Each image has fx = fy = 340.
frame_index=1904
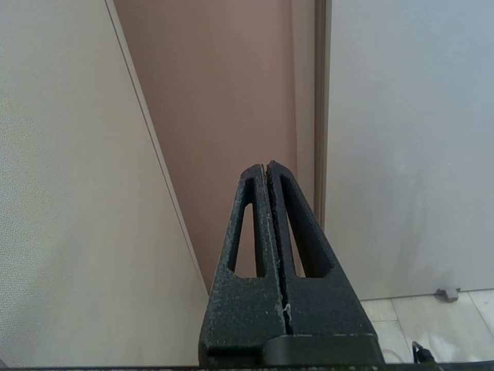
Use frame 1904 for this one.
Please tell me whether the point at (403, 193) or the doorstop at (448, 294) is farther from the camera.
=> the doorstop at (448, 294)
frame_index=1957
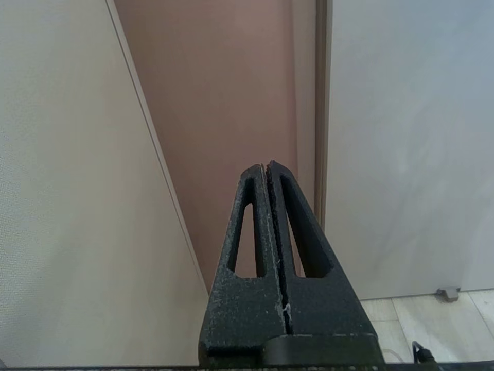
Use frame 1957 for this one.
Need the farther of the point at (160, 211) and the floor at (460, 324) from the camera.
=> the floor at (460, 324)
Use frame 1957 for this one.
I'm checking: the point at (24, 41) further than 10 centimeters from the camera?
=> yes
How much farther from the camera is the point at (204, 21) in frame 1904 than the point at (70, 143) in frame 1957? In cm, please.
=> 21.1 centimeters
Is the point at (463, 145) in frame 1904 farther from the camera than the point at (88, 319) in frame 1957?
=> yes
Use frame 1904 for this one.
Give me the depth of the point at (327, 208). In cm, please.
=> 69.5 centimeters
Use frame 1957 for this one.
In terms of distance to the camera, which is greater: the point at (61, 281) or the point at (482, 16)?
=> the point at (482, 16)
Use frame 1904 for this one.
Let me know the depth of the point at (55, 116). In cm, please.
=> 30.7 centimeters
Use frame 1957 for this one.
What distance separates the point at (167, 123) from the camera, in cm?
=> 64.8 centimeters
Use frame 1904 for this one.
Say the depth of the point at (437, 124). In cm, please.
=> 57.6 centimeters
